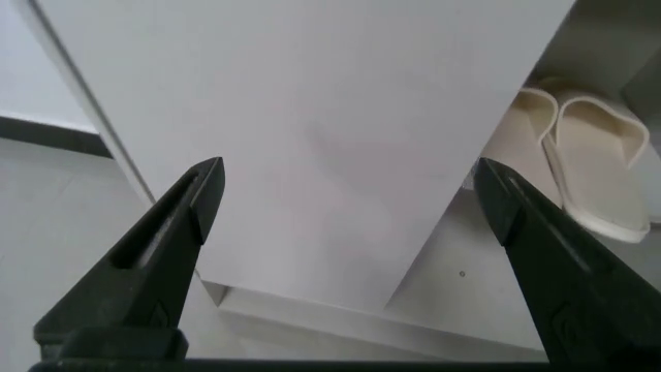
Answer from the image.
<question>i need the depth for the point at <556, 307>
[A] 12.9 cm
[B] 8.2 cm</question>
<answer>B</answer>
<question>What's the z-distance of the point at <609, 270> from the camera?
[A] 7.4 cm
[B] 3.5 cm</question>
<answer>A</answer>
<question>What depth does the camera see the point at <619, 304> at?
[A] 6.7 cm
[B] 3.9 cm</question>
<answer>A</answer>
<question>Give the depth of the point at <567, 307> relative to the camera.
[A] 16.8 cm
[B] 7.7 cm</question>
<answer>B</answer>
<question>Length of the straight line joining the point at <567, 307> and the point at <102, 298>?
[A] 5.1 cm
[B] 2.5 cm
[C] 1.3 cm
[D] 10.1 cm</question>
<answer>D</answer>
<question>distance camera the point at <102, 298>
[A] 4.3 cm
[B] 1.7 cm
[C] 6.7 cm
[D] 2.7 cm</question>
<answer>C</answer>
